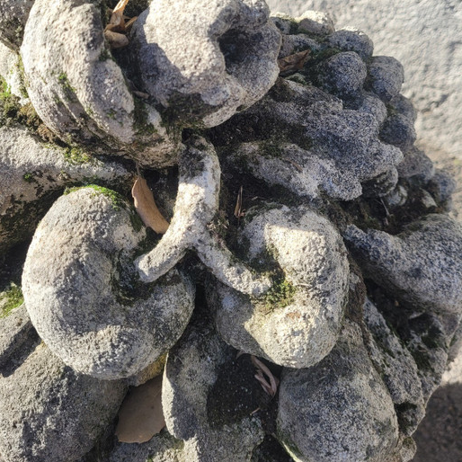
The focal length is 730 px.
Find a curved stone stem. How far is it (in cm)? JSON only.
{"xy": [198, 225], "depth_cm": 41.1}
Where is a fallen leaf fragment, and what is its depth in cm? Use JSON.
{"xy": [141, 413], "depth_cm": 47.8}
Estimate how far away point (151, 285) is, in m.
0.417
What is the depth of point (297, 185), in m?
0.457
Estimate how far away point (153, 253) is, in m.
0.411
